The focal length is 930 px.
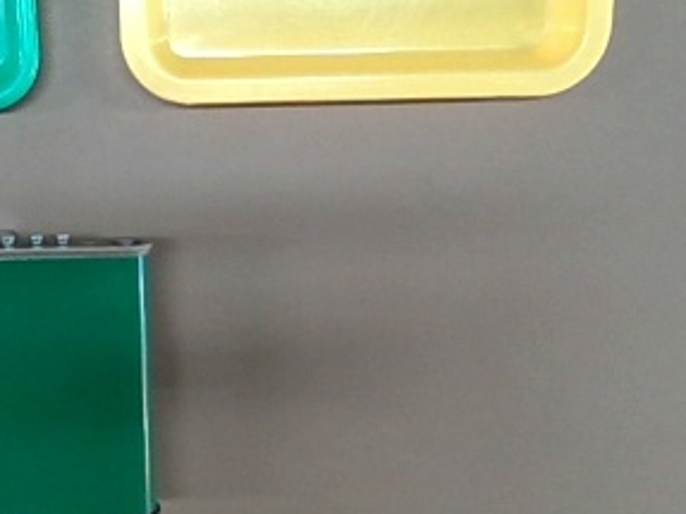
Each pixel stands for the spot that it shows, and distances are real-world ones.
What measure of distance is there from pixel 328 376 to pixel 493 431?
0.363ft

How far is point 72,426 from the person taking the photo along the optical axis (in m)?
0.49

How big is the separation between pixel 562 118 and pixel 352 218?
134 millimetres

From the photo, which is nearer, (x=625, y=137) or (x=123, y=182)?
(x=123, y=182)

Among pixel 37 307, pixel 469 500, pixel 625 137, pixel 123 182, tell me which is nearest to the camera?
pixel 37 307

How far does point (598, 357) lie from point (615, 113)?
0.15 metres

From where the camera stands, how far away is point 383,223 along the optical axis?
560 millimetres

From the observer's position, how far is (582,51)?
52.9 centimetres

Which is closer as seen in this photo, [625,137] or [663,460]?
[625,137]

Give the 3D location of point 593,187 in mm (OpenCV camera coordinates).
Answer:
(145, -41, 575)

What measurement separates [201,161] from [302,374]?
0.14 meters

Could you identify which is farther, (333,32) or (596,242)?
(596,242)

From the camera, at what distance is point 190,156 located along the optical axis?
1.751 feet

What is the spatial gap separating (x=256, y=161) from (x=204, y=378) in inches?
5.41

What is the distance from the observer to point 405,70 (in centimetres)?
52.7

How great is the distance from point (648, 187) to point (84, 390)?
34.9 cm

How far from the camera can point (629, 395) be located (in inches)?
23.93

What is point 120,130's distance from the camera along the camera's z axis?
20.63 inches

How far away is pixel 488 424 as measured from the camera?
1.962 feet

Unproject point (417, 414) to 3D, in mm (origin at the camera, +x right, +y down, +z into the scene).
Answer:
(44, 98, 589)

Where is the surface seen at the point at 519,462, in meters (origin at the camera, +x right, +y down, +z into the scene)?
(0.109, 0.130, 0.607)

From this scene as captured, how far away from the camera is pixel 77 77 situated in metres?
0.51

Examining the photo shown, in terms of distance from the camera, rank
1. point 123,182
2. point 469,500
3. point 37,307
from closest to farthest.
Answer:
1. point 37,307
2. point 123,182
3. point 469,500
